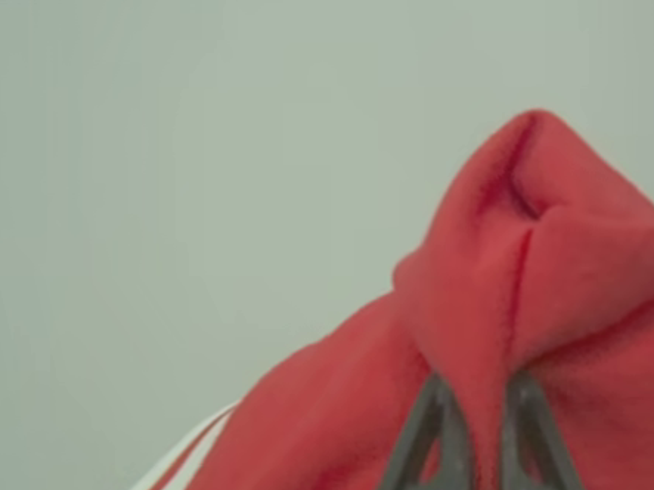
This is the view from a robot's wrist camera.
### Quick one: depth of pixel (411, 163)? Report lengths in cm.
The camera is 57.0 centimetres from pixel (411, 163).

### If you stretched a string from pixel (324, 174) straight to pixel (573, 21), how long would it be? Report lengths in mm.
Looks like 245 millimetres.

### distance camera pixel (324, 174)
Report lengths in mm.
Close to 556 millimetres.

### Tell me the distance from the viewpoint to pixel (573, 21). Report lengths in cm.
It's roughly 59.3 centimetres from the lens.

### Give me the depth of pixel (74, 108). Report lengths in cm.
Roughly 52.1 centimetres.

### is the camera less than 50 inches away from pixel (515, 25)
yes

